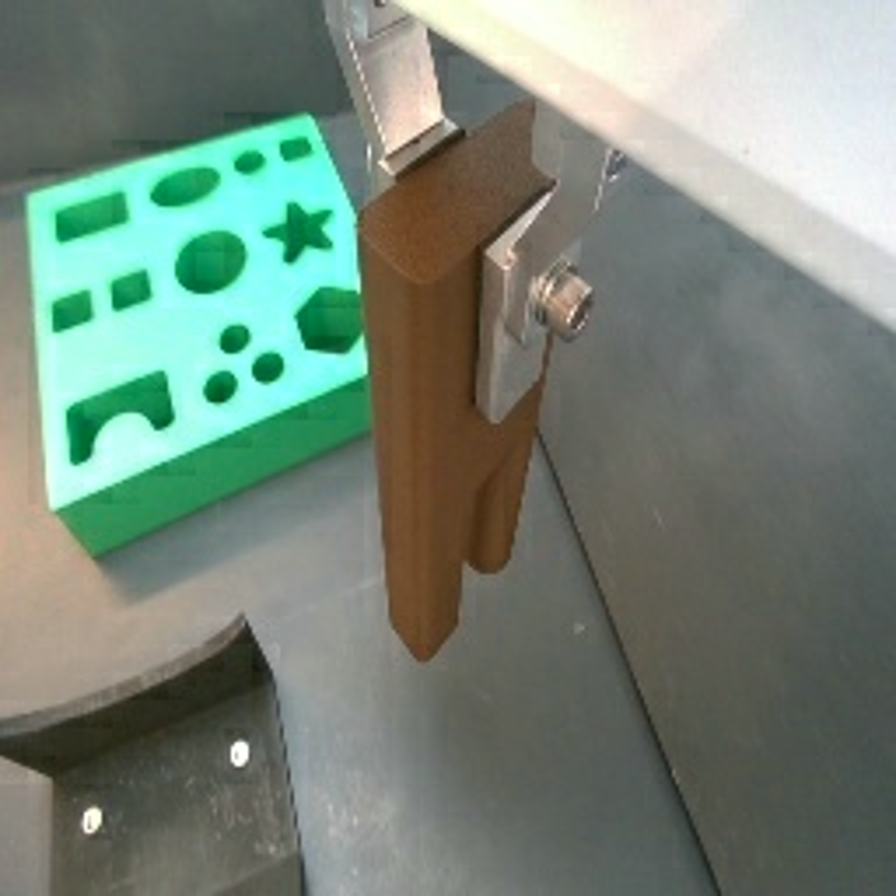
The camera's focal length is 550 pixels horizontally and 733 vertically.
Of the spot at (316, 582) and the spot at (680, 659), the spot at (680, 659) is higher.
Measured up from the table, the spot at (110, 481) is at 4.9 cm.
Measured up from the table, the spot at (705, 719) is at 3.0 cm.
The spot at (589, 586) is 0.0 cm above the table.
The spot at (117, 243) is 4.7 cm above the table.
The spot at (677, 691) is 2.3 cm above the table.
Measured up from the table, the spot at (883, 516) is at 11.5 cm.
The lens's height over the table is 33.4 cm.
